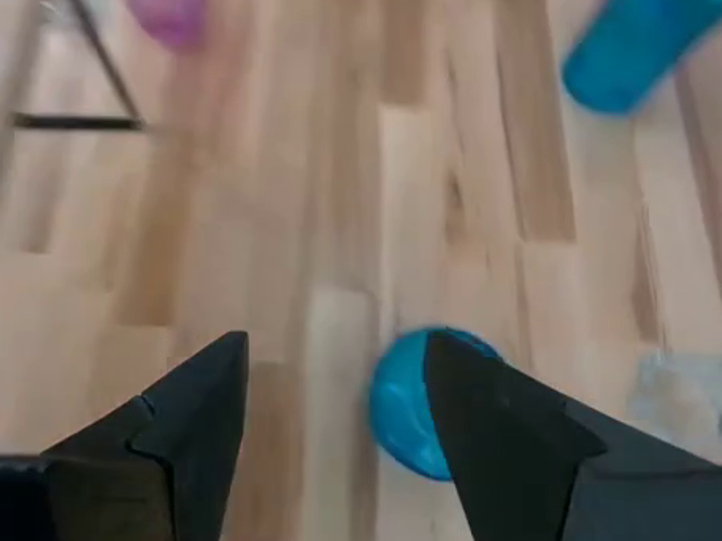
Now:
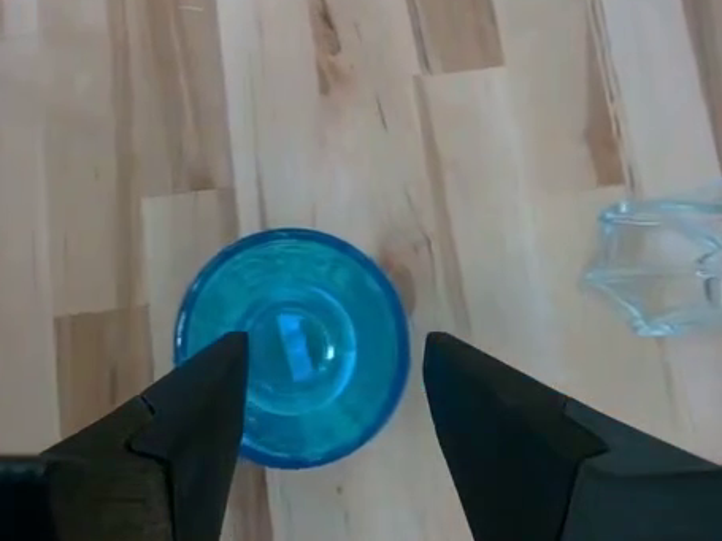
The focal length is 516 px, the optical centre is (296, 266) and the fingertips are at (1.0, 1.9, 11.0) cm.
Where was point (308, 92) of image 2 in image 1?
[438, 240]
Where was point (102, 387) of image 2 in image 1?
[266, 423]
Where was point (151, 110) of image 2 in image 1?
[327, 228]
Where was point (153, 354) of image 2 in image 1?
[305, 400]
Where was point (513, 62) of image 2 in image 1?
[582, 242]
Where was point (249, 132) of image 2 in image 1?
[394, 257]
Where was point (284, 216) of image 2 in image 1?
[412, 319]
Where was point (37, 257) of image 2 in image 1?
[232, 316]
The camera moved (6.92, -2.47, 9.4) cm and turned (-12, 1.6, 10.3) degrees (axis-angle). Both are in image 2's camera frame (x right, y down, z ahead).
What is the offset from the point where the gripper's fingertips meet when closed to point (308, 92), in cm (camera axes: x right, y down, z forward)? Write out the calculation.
Same point in image 1: (438, 240)
Lens distortion: small
With the camera's turn undone = (438, 240) rotated by (12, -1.6, -10.3) degrees = (411, 105)
Shift in x = 411 - 308 = 103 px
Pixels from centre = 411 - 296 = 115 px
Depth = (focal length · move right - pixels from centre · move ahead) / shift = (516 · 6.92 - 115 · 9.4) / 103 = (3570.72 - 1081) / 103 = 2489.72 / 103 = 24.2 cm
Right of the camera = (x - centre x) · depth / focal length = (308 - 296) · 24.2 / 516 = 0.6 cm
Down from the camera = (y - centre y) · depth / focal length = (92 - 266) · 24.2 / 516 = -8.2 cm
From the fingertips = (right, down, depth) - fingertips = (0.6, -8.2, 24.2) - (1.0, 1.9, 11.0) = (-0.4, -10.1, 13.2) cm
Between the fingers? no
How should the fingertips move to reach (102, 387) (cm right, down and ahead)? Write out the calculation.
Same point in image 1: (266, 423)
Lens distortion: small
With the camera's turn undone = (266, 423) rotated by (12, -1.6, -10.3) degrees = (271, 315)
Shift in x = 271 - 102 = 169 px
Pixels from centre = 271 - 296 = -25 px
Depth = (focal length · move right - pixels from centre · move ahead) / shift = (516 · 6.92 - (-25) · 9.4) / 169 = (3570.72 - (-235)) / 169 = 3805.72 / 169 = 22.5 cm
Right of the camera = (x - centre x) · depth / focal length = (102 - 296) · 22.5 / 516 = -8.5 cm
Down from the camera = (y - centre y) · depth / focal length = (387 - 266) · 22.5 / 516 = 5.3 cm
From the fingertips = (right, down, depth) - fingertips = (-8.5, 5.3, 22.5) - (1.0, 1.9, 11.0) = (-9.5, 3.4, 11.5) cm
Between the fingers? no
